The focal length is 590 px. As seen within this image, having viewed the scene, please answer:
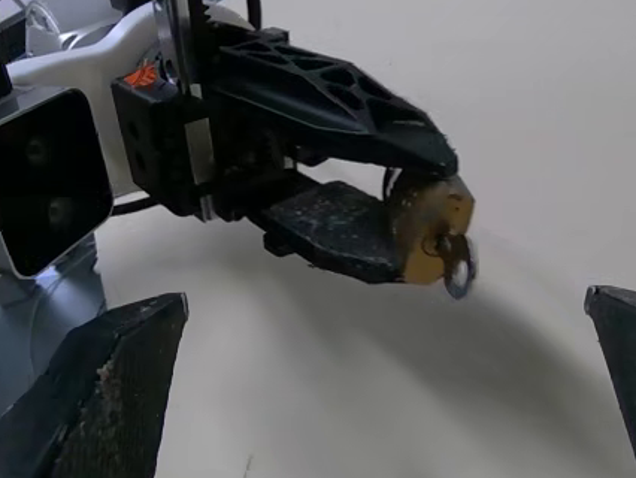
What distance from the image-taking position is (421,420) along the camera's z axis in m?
0.20

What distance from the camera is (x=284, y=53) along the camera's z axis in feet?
0.51

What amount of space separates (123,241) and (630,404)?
323 mm

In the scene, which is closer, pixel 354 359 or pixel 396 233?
pixel 396 233

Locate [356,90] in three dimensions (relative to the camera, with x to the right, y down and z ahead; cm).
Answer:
(0.9, -3.5, 13.8)

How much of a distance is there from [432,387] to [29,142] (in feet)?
0.50

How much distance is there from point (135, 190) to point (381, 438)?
11.9 centimetres

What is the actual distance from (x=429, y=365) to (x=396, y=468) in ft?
0.13

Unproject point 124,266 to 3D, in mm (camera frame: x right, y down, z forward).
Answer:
(-112, 16, 344)

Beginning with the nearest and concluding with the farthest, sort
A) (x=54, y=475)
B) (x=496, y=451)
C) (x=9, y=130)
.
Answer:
1. (x=54, y=475)
2. (x=9, y=130)
3. (x=496, y=451)

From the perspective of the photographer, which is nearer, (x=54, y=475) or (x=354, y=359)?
(x=54, y=475)

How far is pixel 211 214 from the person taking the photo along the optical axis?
0.19 meters

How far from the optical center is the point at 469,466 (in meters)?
0.19

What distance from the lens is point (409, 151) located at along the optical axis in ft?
0.42

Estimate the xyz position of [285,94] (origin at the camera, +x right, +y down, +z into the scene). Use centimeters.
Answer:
(-0.8, -3.5, 14.6)

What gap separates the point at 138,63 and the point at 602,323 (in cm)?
14.6

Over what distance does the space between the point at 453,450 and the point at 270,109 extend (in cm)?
12.5

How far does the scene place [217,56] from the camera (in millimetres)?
160

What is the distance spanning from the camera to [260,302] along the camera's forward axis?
0.28 metres

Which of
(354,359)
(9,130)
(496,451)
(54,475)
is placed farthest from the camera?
(354,359)

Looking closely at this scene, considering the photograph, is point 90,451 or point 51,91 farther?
point 51,91

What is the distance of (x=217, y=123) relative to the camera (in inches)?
6.56

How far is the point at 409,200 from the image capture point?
138 mm
